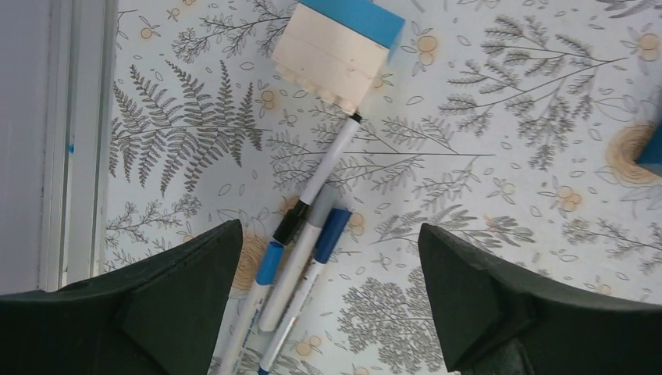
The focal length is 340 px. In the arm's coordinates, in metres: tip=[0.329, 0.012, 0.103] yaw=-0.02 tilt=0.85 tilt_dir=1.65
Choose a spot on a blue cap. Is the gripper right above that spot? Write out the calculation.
Blue cap: pixel (334, 233)
Spot straight below the gripper: (341, 214)
Error right in the picture ≈ -0.005 m
Error up in the picture ≈ -0.013 m
Picture right, in the arm's axes = (cos(yaw), sin(yaw)) = (cos(-0.02), sin(-0.02)) = (1.000, -0.020)
Picture up, in the arm's axes = (-sin(yaw), cos(yaw)) = (0.020, 1.000)
Move = error right × picture right + error up × picture up = -0.005 × (1.000, -0.020) + (-0.013) × (0.020, 1.000) = (-0.005, -0.013) m
New position = tip + move = (0.329, 0.012) + (-0.005, -0.013) = (0.324, -0.001) m
Length of the move = √((-0.005)² + (-0.013)²) = 0.014 m
Lined up (within 0.02 m)? 0.014 < 0.02, so yes
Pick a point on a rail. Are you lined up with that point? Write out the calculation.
Rail: pixel (71, 141)
Spot straight below the gripper: (341, 214)
Error right in the picture ≈ -0.221 m
Error up in the picture ≈ 0.054 m
Picture right, in the arm's axes = (cos(yaw), sin(yaw)) = (cos(-0.02), sin(-0.02)) = (1.000, -0.020)
Picture up, in the arm's axes = (-sin(yaw), cos(yaw)) = (0.020, 1.000)
Move = error right × picture right + error up × picture up = -0.221 × (1.000, -0.020) + 0.054 × (0.020, 1.000) = (-0.220, 0.058) m
New position = tip + move = (0.329, 0.012) + (-0.220, 0.058) = (0.109, 0.070) m
Length of the move = √((-0.220)² + 0.058²) = 0.228 m
Lined up (within 0.02 m)? 0.228 ≥ 0.02, so no
